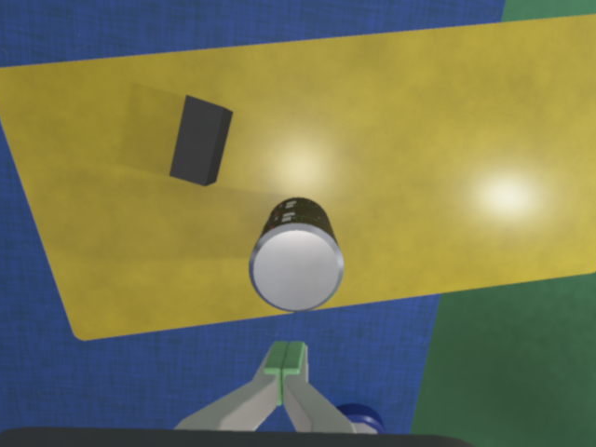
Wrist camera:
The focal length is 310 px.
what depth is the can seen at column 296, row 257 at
211 millimetres
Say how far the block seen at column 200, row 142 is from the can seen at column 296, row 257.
141 millimetres
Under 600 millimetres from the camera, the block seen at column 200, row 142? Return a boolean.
True
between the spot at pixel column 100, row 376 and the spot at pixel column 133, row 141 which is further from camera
The spot at pixel column 100, row 376
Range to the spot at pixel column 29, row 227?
337 millimetres
